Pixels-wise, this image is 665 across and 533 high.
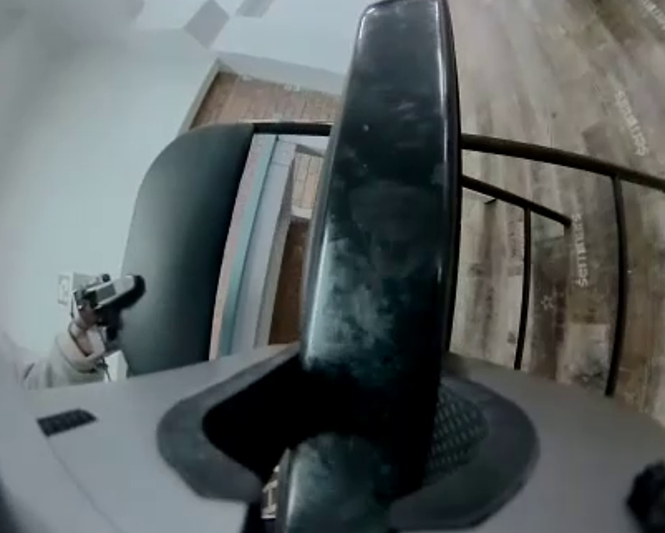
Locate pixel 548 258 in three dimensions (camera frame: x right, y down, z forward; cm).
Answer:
(55.9, -0.1, 53.0)

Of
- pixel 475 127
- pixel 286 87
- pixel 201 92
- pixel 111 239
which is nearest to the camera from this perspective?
pixel 475 127

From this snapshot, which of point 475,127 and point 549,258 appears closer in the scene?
point 549,258

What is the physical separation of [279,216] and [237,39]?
1.61m

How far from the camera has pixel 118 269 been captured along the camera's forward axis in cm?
110.8

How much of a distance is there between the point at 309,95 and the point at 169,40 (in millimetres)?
1055

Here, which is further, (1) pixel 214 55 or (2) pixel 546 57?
(1) pixel 214 55

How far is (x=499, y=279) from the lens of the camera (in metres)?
0.70

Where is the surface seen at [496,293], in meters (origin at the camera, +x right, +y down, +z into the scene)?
(0.513, 0.098, 0.709)

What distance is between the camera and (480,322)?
770 mm

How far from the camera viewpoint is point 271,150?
0.59 metres

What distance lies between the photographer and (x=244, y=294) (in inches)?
22.69

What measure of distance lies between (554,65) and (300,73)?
1.49 m

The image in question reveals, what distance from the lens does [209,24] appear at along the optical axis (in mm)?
1138

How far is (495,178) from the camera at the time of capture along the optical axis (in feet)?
2.44

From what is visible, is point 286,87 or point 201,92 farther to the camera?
point 286,87

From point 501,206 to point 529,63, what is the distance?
524mm

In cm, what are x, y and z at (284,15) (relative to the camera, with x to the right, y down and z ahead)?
(-46.6, -217.4, 153.8)

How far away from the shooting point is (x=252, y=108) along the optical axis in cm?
142.9

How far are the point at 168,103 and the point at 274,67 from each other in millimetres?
735

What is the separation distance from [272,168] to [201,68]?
1.41 metres

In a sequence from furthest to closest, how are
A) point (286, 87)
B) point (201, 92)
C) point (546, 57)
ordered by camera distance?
point (286, 87), point (201, 92), point (546, 57)

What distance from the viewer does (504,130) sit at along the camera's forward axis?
0.69 metres
